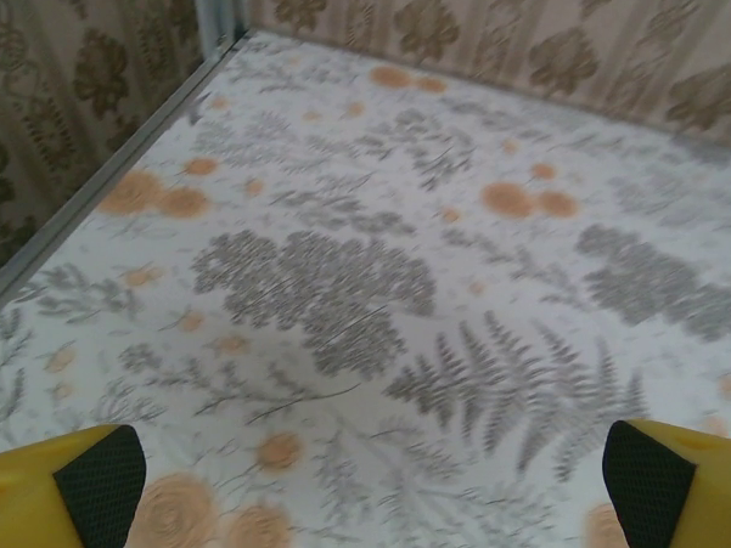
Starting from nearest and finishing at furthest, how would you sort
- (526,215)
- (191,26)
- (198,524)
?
(198,524)
(526,215)
(191,26)

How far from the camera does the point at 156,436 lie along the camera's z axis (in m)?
0.237

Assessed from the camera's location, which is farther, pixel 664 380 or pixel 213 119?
pixel 213 119

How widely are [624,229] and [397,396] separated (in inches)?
9.27

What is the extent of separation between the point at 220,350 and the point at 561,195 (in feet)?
0.946

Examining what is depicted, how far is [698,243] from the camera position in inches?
14.48

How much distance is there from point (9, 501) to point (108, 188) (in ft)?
1.043

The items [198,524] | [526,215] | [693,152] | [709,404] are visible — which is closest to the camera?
[198,524]

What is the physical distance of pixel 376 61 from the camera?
0.476m

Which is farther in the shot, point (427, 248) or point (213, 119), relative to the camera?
point (213, 119)

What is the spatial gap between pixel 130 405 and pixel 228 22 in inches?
16.70

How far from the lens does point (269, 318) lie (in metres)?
0.285

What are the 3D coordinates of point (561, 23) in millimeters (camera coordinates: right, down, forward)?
(186, -238, 445)

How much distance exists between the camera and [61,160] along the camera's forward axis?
1.205ft

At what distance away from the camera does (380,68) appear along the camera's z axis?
1.535 feet

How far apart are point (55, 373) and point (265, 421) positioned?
0.116 m

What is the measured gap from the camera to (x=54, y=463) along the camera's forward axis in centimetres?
7.3

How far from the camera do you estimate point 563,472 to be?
0.249 metres

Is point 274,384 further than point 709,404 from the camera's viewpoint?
No

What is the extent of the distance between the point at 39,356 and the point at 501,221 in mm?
310

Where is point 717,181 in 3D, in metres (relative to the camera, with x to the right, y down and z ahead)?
(0.313, -0.082, 0.419)

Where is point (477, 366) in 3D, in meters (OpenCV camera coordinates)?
(0.066, 0.055, 0.282)

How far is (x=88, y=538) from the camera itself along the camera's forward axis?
0.254ft
